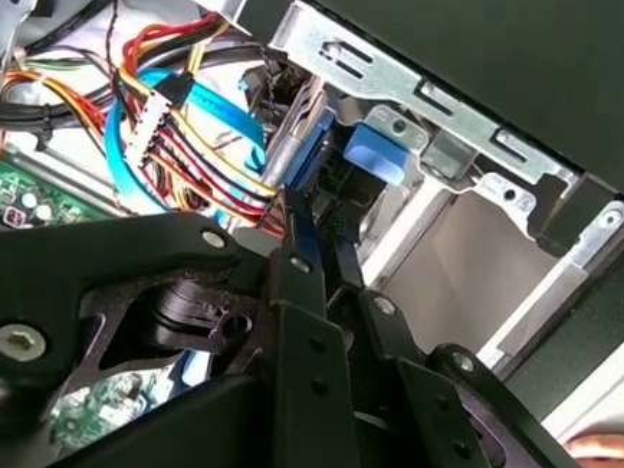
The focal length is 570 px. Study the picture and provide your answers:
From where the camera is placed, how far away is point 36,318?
7.0cm

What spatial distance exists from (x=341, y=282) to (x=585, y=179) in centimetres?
6.7

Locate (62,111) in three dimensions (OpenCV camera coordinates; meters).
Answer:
(-0.112, -0.055, 0.251)

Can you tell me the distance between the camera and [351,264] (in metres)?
0.14

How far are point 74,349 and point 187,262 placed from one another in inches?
1.37

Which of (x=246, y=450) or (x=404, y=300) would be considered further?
(x=404, y=300)

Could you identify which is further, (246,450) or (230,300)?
(230,300)

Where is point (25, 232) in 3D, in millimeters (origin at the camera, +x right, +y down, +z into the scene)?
(-44, 0, 84)

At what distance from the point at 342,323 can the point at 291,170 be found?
5.4cm

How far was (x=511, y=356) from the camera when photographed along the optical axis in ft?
0.54

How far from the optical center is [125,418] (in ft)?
1.22

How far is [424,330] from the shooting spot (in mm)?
265

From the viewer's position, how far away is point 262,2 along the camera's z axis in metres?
0.13

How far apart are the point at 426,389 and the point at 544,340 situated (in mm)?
78

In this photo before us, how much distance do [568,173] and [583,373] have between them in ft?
0.19

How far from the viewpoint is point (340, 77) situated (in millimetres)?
138

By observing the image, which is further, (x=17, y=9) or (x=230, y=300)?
(x=17, y=9)

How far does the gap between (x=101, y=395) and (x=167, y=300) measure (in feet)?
0.98

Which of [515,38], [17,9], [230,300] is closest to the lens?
[230,300]

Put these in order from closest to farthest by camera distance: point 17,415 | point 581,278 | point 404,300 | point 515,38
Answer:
point 17,415 → point 515,38 → point 581,278 → point 404,300

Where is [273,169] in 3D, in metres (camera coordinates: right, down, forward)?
(-0.011, -0.019, 0.168)

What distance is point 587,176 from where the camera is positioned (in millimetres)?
146

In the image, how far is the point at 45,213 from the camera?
1.006 feet
